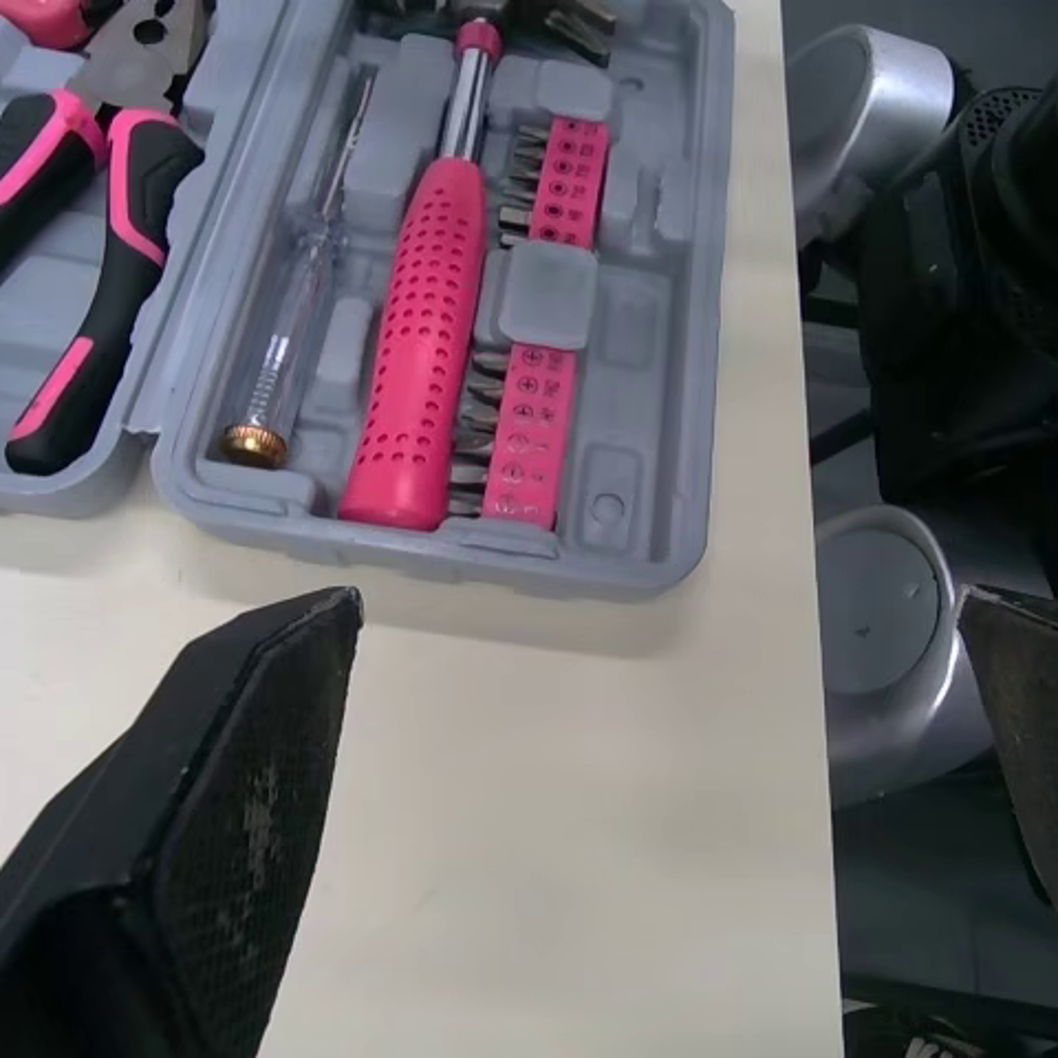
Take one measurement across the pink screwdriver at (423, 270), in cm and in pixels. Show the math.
True size: about 2.1 cm
Edges: (393, 265), (478, 279)
Size in the image = sqrt((478 - 393)^2 + (279 - 265)^2) = 86 px
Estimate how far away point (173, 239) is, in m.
0.207
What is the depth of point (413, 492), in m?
0.188
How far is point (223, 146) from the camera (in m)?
0.217
